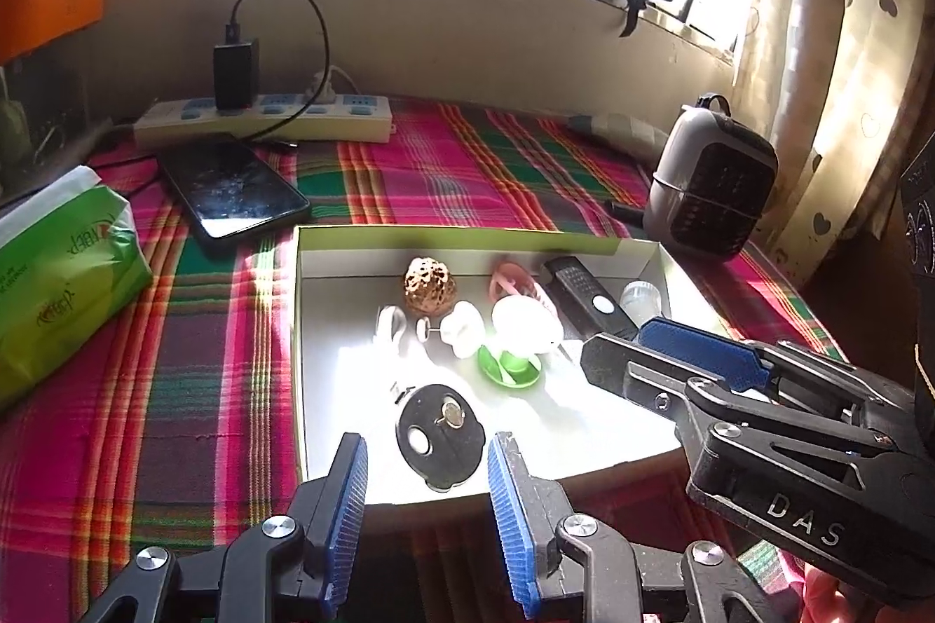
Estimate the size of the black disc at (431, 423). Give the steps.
Actual size ~ 4.0 cm
Edge pixels: (413, 393), (466, 479)
Apparent size = sqrt((466 - 413)**2 + (479 - 393)**2) = 101 px
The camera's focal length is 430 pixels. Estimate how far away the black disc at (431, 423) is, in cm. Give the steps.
Distance = focal length * actual size / apparent size = 430 * 4.0 / 101 = 17.0 cm
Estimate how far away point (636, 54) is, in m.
0.474
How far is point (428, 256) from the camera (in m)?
0.241
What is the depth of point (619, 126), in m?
0.466
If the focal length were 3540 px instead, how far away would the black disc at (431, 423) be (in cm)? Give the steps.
Distance = focal length * actual size / apparent size = 3540 * 4.0 / 101 = 140.2 cm
